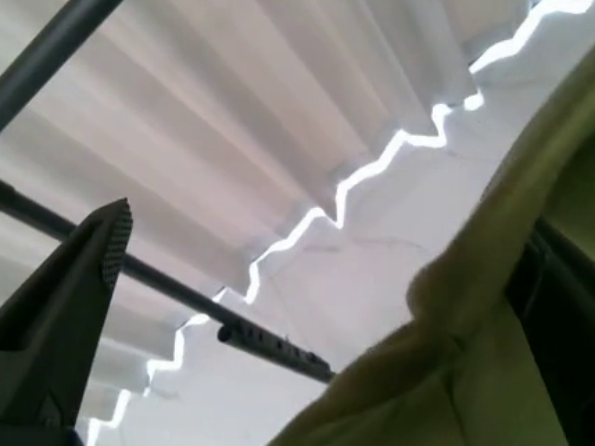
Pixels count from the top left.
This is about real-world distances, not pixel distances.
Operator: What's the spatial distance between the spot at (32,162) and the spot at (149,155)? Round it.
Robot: 29 centimetres
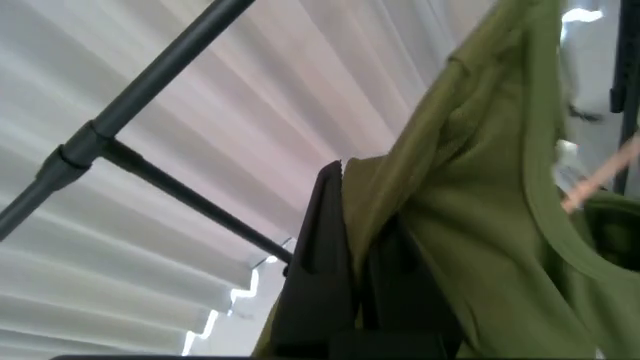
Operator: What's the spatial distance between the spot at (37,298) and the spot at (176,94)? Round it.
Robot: 95 centimetres
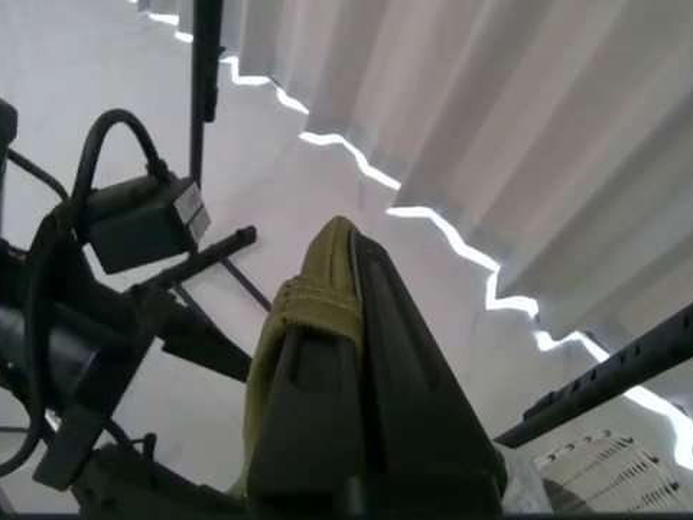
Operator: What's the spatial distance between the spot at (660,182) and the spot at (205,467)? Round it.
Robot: 110 centimetres
